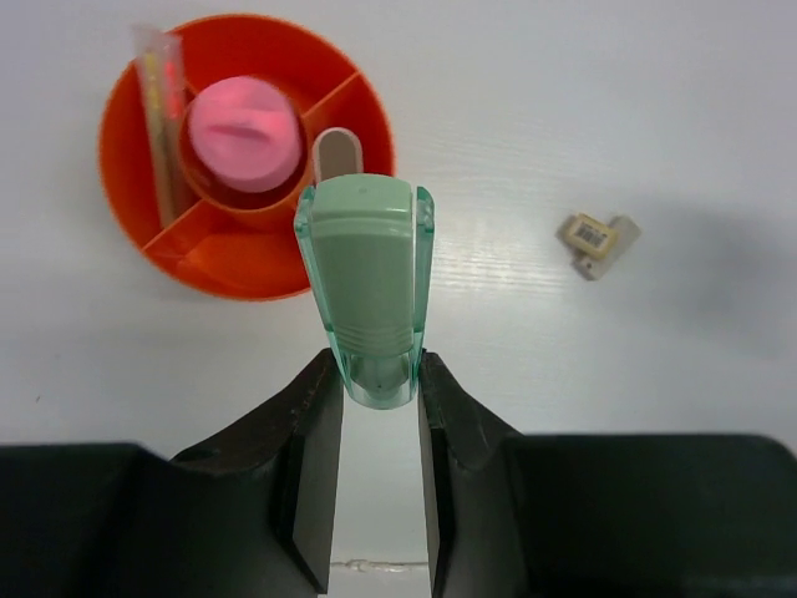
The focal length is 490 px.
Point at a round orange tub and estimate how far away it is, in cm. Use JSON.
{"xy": [237, 259], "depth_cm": 32.6}
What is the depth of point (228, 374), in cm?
34.0
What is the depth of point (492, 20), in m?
0.36
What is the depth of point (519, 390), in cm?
37.5
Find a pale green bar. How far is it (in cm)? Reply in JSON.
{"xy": [364, 287], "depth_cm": 10.8}
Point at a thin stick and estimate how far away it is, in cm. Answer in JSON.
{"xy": [158, 111], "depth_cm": 25.1}
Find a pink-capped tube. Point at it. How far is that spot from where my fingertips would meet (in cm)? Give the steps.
Where the fingertips would meet: at (381, 361), depth: about 14.9 cm
Pink-capped tube: at (245, 132), depth: about 19.4 cm
Ahead = object depth - fingertip depth = 19.4 - 14.9 = 4.5 cm
Right of the fingertips: about -5.6 cm
Down from the fingertips: about -8.5 cm
Total distance = sqrt(ahead^2 + right^2 + down^2) = sqrt(4.5^2 + (-5.6)^2 + (-8.5)^2) = 11.1 cm
